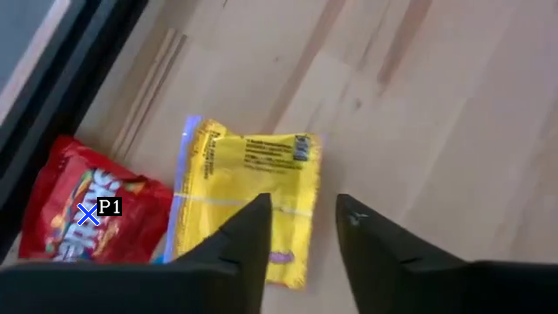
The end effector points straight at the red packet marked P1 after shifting 0.10 m to the left and 0.02 m down.
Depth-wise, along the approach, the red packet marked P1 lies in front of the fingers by 0.02 m.
